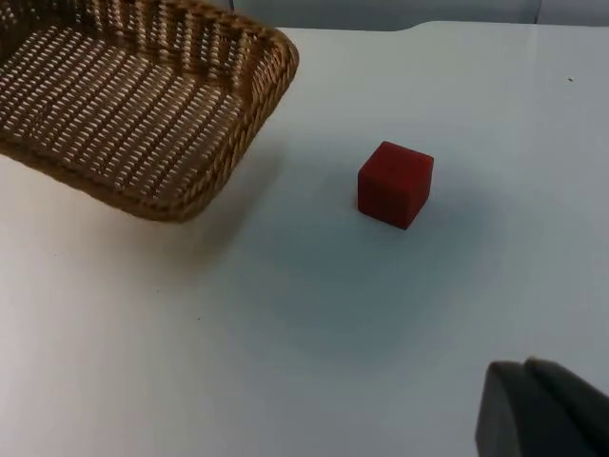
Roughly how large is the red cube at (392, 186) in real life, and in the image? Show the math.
True size ~ 6.5 cm
Edge pixels: (381, 220), (406, 148)
Size in pixels = sqrt((406 - 381)**2 + (220 - 148)**2) = 76 px
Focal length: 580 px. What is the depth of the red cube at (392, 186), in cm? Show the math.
Distance = focal length * true size / size in pixels = 580 * 6.5 / 76 = 49.6 cm
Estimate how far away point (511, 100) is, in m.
0.626
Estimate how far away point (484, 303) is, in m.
0.457
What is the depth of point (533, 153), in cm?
56.8
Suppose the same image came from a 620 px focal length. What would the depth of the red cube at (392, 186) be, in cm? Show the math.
Distance = focal length * true size / size in pixels = 620 * 6.5 / 76 = 53.0 cm
